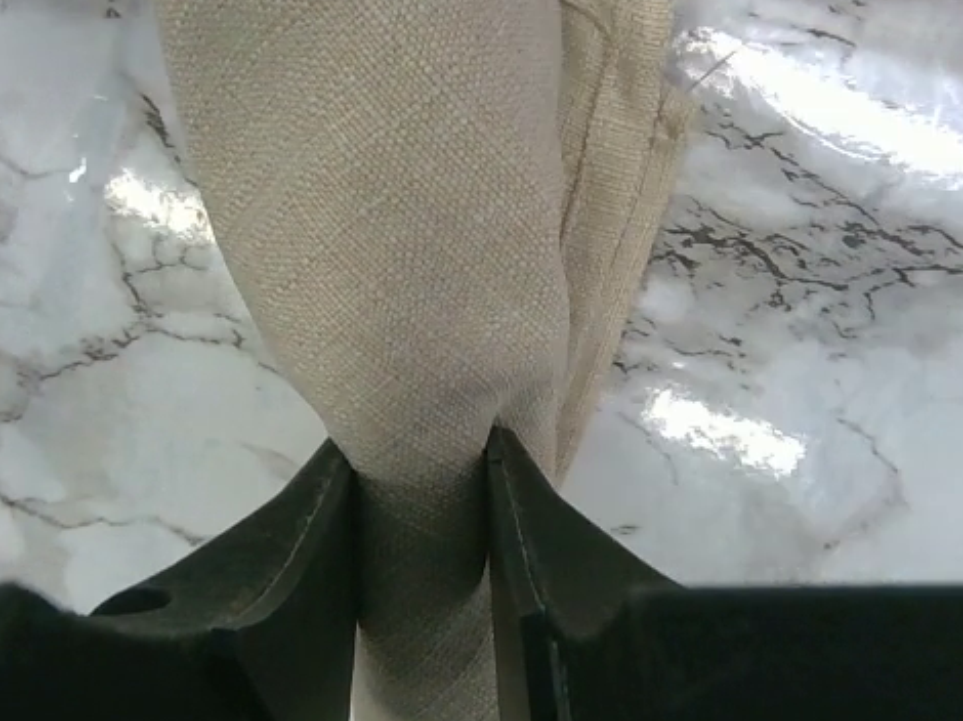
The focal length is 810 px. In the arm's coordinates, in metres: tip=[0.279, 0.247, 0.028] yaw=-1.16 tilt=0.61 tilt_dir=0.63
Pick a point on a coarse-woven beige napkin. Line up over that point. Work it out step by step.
Coarse-woven beige napkin: pixel (429, 111)
Going straight down, the gripper lands at: (427, 448)
Error right in the image: about 0.007 m
Error up in the image: about 0.060 m
Image right, in the arm's axes = (cos(yaw), sin(yaw)) = (cos(-1.16), sin(-1.16)) = (0.399, -0.917)
Image up, in the arm's axes = (-sin(yaw), cos(yaw)) = (0.917, 0.399)
Move = error right * image right + error up * image up = 0.007 * (0.399, -0.917) + 0.060 * (0.917, 0.399) = (0.058, 0.018) m
Target = tip + move = (0.279, 0.247) + (0.058, 0.018) = (0.337, 0.265) m
Distance to move = sqrt(0.058^2 + 0.018^2) = 0.061 m
Already lined up (within 0.02 m)? 0.061 >= 0.02, so no
